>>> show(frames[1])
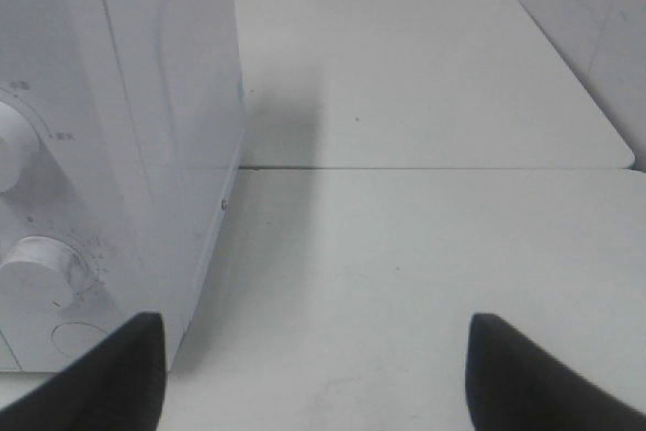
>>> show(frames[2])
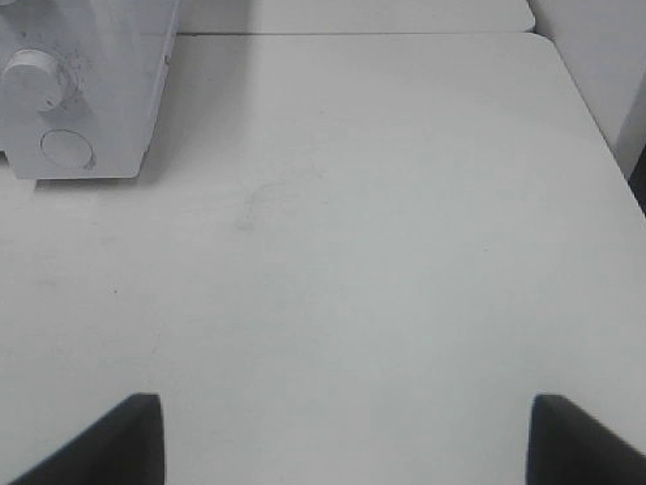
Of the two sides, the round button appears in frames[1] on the left.
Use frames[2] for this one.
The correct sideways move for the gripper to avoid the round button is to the right.
